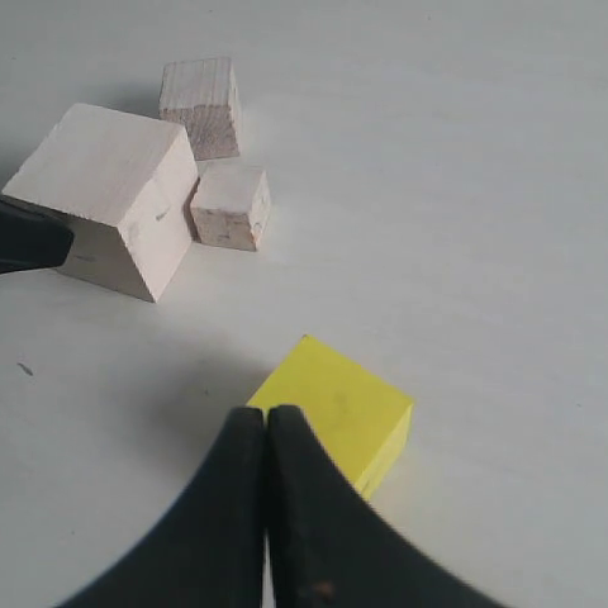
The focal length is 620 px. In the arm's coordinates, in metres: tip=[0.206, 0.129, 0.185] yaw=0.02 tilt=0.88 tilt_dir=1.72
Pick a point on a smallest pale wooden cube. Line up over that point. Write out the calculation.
Smallest pale wooden cube: pixel (232, 199)
Spot straight below the gripper: (318, 562)
Offset right in the picture ≈ -0.043 m
Offset up in the picture ≈ 0.201 m
Picture right, in the arm's axes = (cos(yaw), sin(yaw)) = (cos(0.02), sin(0.02)) = (1.000, 0.020)
Picture up, in the arm's axes = (-sin(yaw), cos(yaw)) = (-0.020, 1.000)
Move = offset right * picture right + offset up * picture up = -0.043 * (1.000, 0.020) + 0.201 * (-0.020, 1.000) = (-0.047, 0.200) m
Target = tip + move = (0.206, 0.129) + (-0.047, 0.200) = (0.159, 0.329) m
Length of the move = sqrt((-0.047)^2 + 0.200^2) = 0.205 m
Lined up before the move (within 0.02 m)? 0.205 >= 0.02, so no
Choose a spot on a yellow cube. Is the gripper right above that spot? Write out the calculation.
Yellow cube: pixel (359, 417)
Spot straight below the gripper: (318, 562)
Offset right in the picture ≈ 0.023 m
Offset up in the picture ≈ 0.053 m
Picture right, in the arm's axes = (cos(yaw), sin(yaw)) = (cos(0.02), sin(0.02)) = (1.000, 0.020)
Picture up, in the arm's axes = (-sin(yaw), cos(yaw)) = (-0.020, 1.000)
Move = offset right * picture right + offset up * picture up = 0.023 * (1.000, 0.020) + 0.053 * (-0.020, 1.000) = (0.022, 0.053) m
Target = tip + move = (0.206, 0.129) + (0.022, 0.053) = (0.228, 0.182) m
Length of the move = sqrt(0.022^2 + 0.053^2) = 0.057 m
Lined up (within 0.02 m)? 0.057 >= 0.02, so no
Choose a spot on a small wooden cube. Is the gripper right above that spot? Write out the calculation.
Small wooden cube: pixel (117, 171)
Spot straight below the gripper: (318, 562)
Offset right in the picture ≈ -0.102 m
Offset up in the picture ≈ 0.197 m
Picture right, in the arm's axes = (cos(yaw), sin(yaw)) = (cos(0.02), sin(0.02)) = (1.000, 0.020)
Picture up, in the arm's axes = (-sin(yaw), cos(yaw)) = (-0.020, 1.000)
Move = offset right * picture right + offset up * picture up = -0.102 * (1.000, 0.020) + 0.197 * (-0.020, 1.000) = (-0.106, 0.195) m
Target = tip + move = (0.206, 0.129) + (-0.106, 0.195) = (0.100, 0.324) m
Length of the move = sqrt((-0.106)^2 + 0.195^2) = 0.222 m
Lined up (within 0.02 m)? 0.222 >= 0.02, so no
